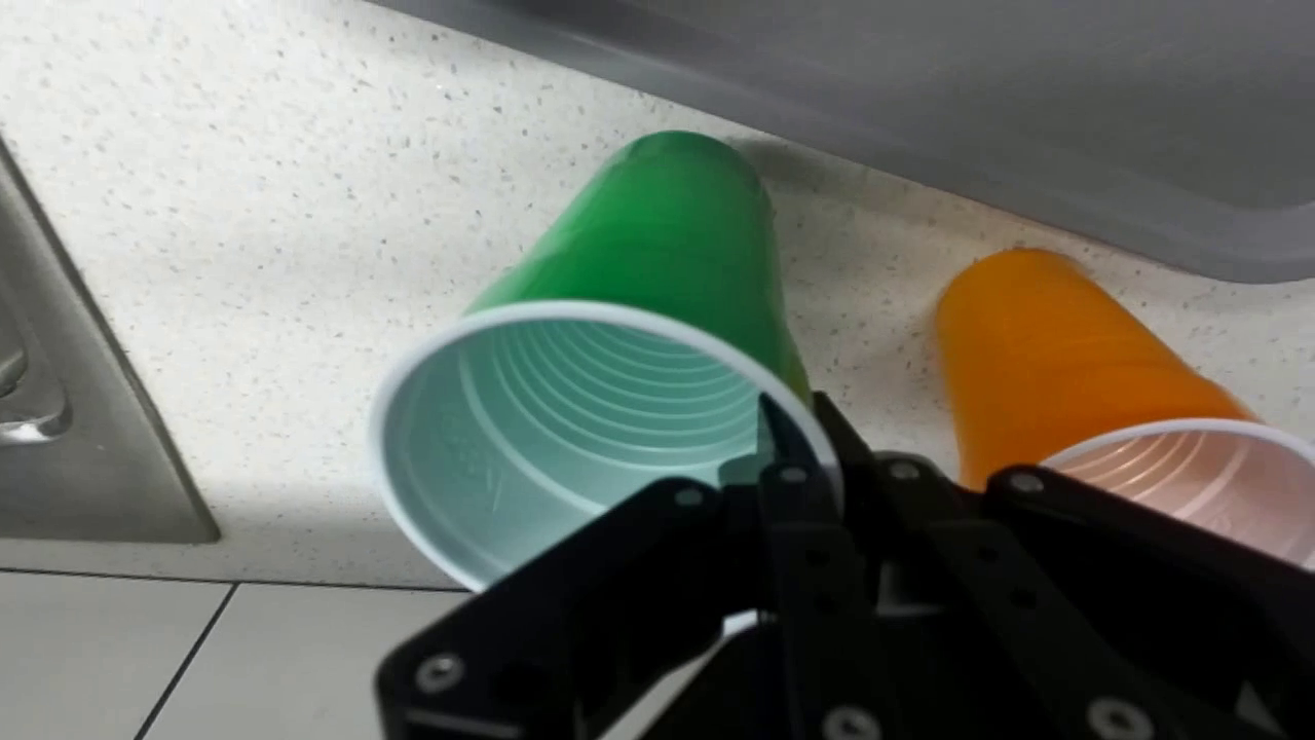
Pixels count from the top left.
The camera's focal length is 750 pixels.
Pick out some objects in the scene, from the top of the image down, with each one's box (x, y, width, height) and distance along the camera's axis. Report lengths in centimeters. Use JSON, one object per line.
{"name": "gray plastic tray", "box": [382, 0, 933, 283], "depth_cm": 24.7}
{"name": "stainless steel sink", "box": [0, 144, 219, 399], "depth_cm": 38.5}
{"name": "orange plastic cup", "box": [936, 249, 379, 314], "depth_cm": 21.9}

